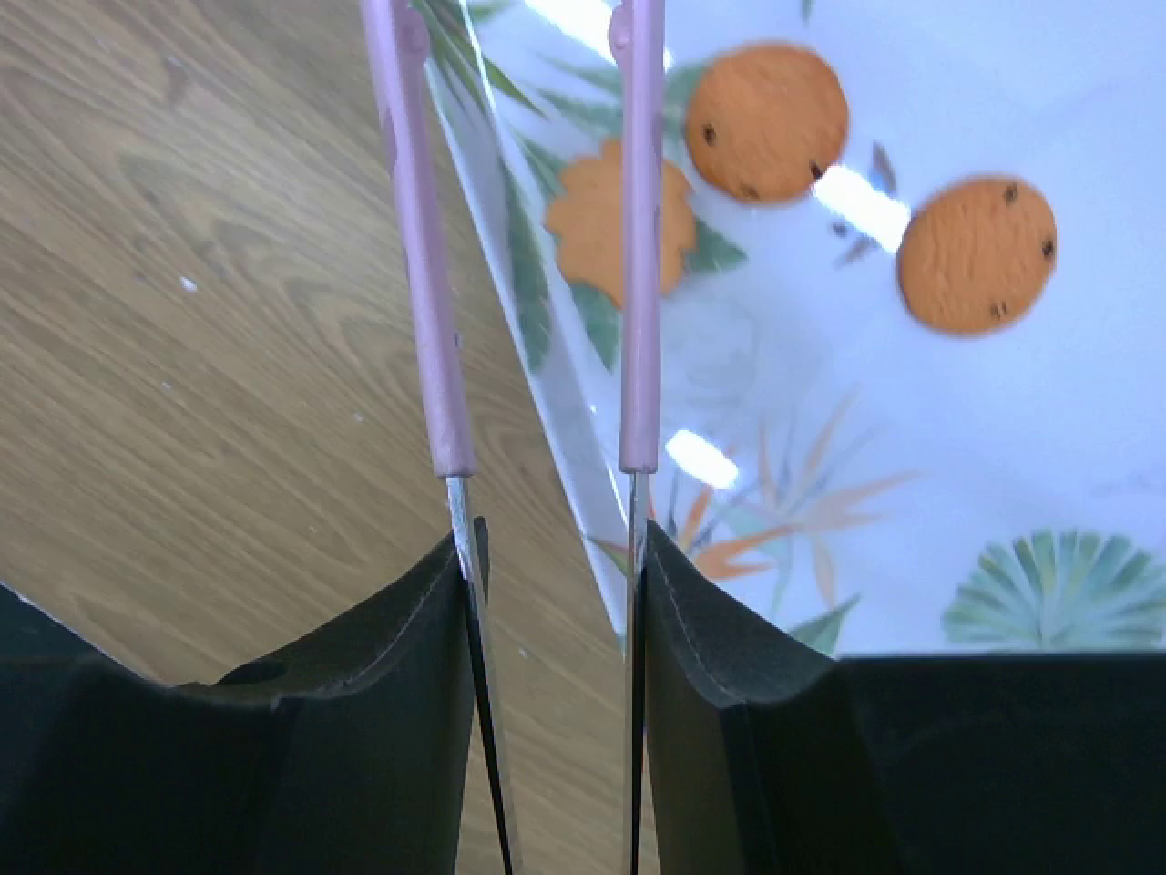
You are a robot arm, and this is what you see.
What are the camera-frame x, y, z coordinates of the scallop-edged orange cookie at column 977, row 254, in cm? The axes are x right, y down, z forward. (10.7, -5.2, 19.6)
